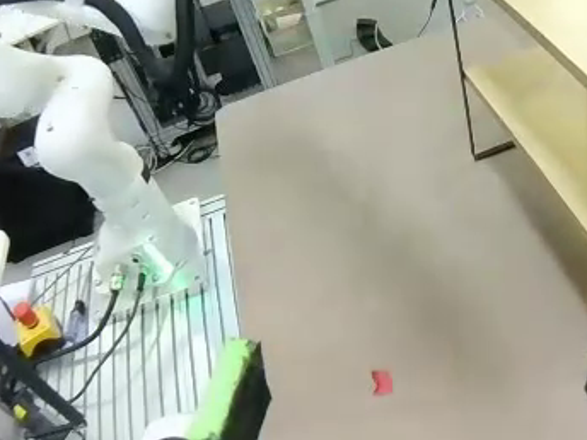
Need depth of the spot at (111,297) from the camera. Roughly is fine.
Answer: 1.07 m
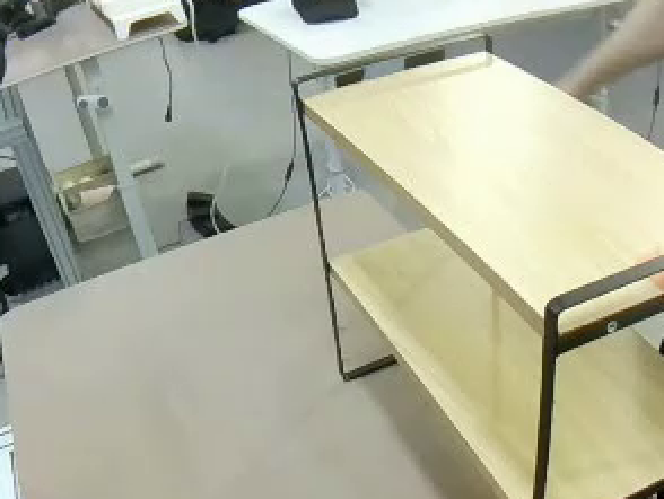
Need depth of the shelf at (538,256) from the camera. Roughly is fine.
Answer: 0.49 m
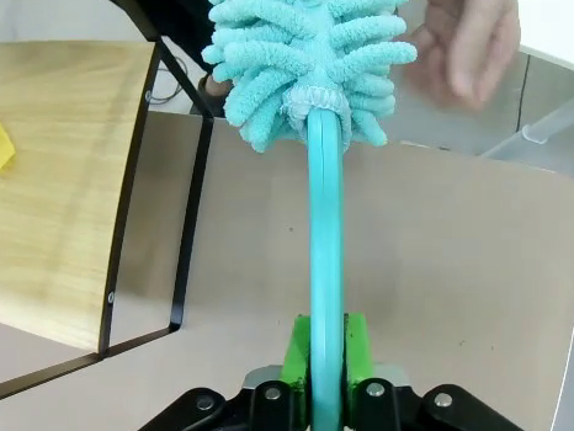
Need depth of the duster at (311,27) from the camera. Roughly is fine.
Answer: 0.12 m
